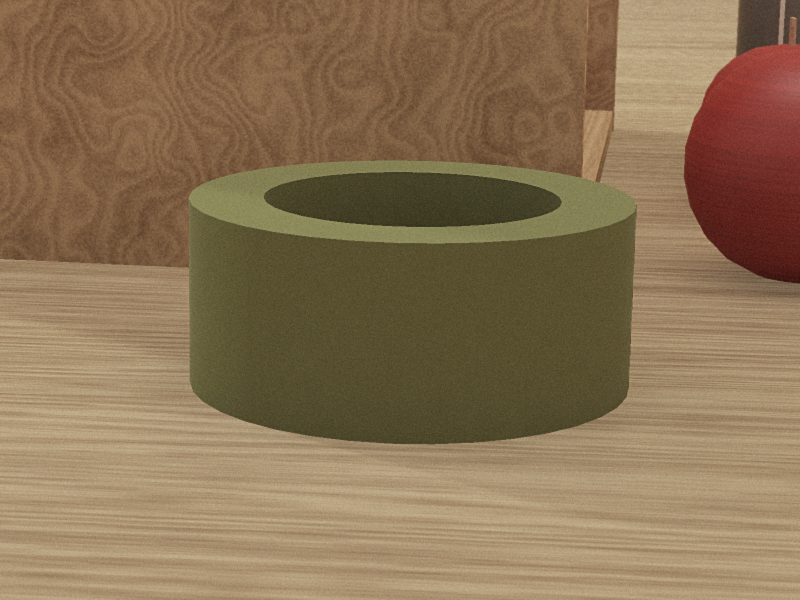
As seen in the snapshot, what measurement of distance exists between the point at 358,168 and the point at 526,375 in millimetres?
106

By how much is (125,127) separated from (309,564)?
28.1 centimetres

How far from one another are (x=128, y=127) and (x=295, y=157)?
54 mm

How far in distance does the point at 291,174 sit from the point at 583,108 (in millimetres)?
118

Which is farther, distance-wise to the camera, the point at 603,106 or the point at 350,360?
the point at 603,106

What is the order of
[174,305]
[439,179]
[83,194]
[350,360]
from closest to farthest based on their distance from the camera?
[350,360], [439,179], [174,305], [83,194]

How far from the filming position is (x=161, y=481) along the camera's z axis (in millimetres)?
458

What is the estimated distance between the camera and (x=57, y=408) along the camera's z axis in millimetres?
511

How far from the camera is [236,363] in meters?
0.502

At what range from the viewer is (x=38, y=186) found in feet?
2.194

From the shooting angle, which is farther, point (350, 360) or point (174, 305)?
point (174, 305)

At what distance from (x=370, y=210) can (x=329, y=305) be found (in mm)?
90

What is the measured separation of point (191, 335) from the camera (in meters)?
0.528

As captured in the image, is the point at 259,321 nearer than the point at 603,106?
Yes

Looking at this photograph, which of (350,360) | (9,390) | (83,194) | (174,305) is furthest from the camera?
(83,194)

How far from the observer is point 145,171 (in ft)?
2.174

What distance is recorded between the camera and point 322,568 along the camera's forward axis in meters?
0.407

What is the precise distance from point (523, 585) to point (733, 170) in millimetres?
261

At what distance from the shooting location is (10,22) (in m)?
0.658

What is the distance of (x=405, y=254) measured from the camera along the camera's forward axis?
0.477 metres

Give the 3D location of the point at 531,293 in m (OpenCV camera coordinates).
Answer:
(0.031, -0.002, 0.487)

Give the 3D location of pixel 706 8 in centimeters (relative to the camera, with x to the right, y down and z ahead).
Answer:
(23.1, -22.0, 157.4)

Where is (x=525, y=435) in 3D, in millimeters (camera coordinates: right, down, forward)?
(30, 32, 494)
